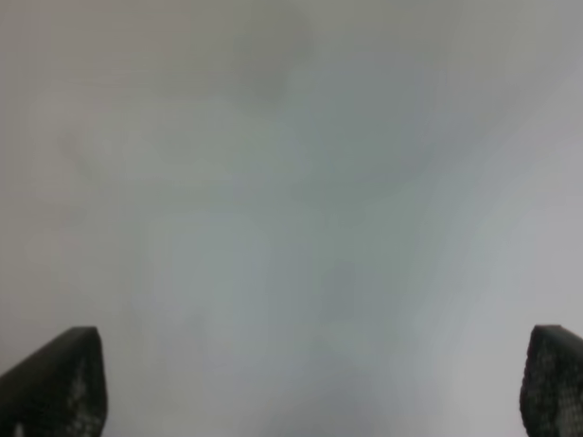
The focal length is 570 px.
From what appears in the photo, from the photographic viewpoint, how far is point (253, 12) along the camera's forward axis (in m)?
0.287

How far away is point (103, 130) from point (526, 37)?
0.219 m

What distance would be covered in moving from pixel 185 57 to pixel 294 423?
219mm

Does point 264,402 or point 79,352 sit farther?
point 264,402

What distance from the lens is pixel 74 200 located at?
0.317 metres

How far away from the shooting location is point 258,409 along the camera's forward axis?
1.136ft

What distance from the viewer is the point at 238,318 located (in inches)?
13.06

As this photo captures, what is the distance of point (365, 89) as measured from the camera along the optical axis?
0.295 m

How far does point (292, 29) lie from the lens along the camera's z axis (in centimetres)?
28.8

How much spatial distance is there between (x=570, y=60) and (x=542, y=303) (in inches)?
5.15

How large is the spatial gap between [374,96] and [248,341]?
0.510ft

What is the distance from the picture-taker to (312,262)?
32.1 centimetres

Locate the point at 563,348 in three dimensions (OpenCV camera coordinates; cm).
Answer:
(5.2, 2.5, 11.1)

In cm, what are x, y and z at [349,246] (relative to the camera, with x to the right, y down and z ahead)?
(3.2, 1.5, 31.8)

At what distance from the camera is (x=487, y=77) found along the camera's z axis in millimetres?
291

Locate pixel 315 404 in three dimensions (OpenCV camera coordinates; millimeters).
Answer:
(14, 111, 344)

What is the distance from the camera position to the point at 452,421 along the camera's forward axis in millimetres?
344

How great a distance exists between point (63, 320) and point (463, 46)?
10.39 inches

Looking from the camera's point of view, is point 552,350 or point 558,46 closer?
point 552,350

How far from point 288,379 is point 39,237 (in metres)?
0.163

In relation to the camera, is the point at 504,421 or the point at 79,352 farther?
the point at 504,421
